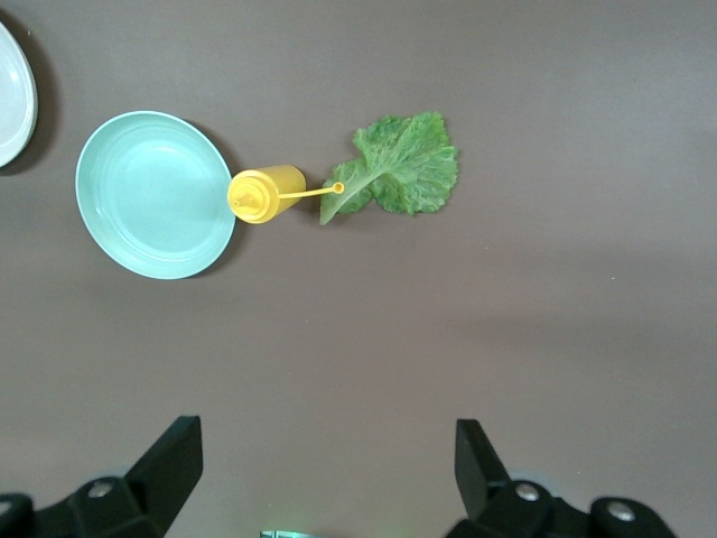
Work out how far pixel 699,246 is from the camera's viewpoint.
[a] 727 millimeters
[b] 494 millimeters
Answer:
[b] 494 millimeters
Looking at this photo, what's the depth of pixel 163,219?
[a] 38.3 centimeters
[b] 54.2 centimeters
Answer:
[b] 54.2 centimeters
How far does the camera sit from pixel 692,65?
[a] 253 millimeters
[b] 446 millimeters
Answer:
[b] 446 millimeters
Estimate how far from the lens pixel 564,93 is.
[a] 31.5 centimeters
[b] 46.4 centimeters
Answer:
[b] 46.4 centimeters
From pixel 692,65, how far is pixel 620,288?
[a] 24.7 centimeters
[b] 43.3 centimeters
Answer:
[a] 24.7 centimeters
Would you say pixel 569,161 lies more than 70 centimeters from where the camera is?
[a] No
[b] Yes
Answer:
[a] No
